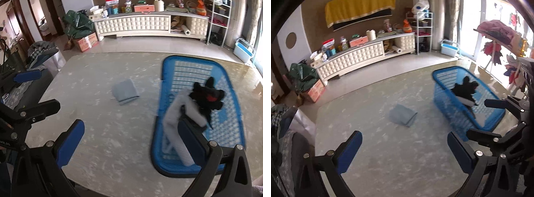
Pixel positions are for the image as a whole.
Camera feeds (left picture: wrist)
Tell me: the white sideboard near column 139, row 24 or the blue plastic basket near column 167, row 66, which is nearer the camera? The blue plastic basket sits closer.
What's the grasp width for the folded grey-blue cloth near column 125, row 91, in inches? Around 3.1 inches across.
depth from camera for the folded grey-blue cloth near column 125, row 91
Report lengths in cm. 37.1 centimetres or so.
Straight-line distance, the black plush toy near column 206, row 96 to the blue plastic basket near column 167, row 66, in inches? The distance is about 4.3 inches.
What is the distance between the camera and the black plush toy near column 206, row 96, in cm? 18.6 centimetres from the camera.
